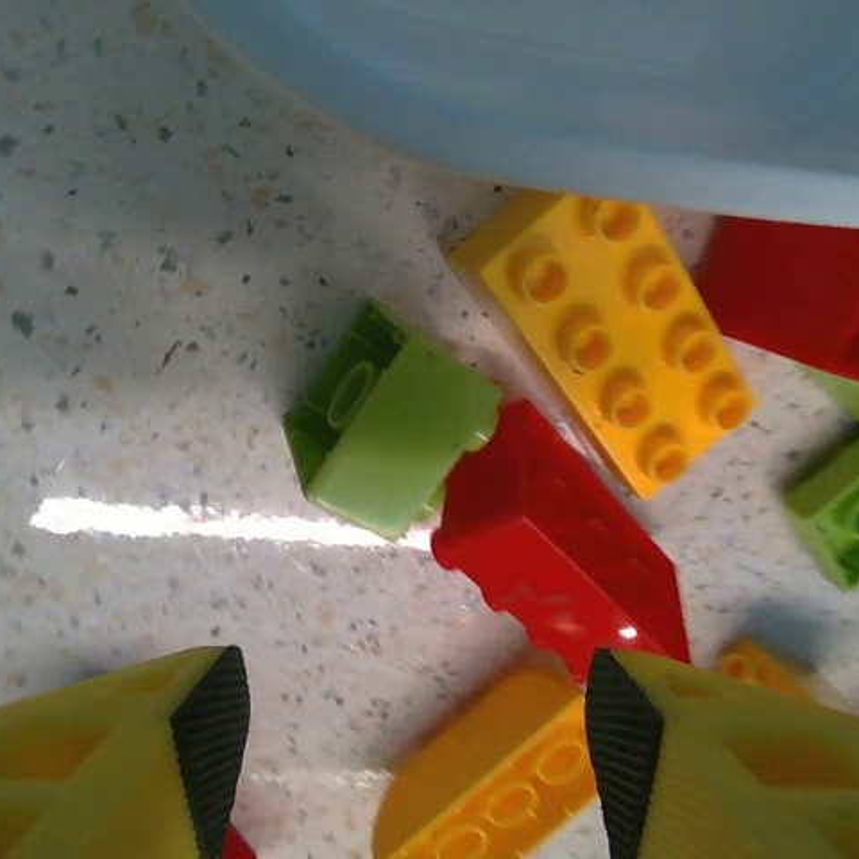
[request] What's the grasp width for the orange-yellow brick at pixel (584,272) (mm)?
[reply] 30 mm
[request] What's the camera depth reading for the small green brick at pixel (394,410) (mm)?
[reply] 110 mm
[request] camera to the orange-yellow brick at pixel (584,272) distance pls
Answer in mm.
[reply] 122 mm
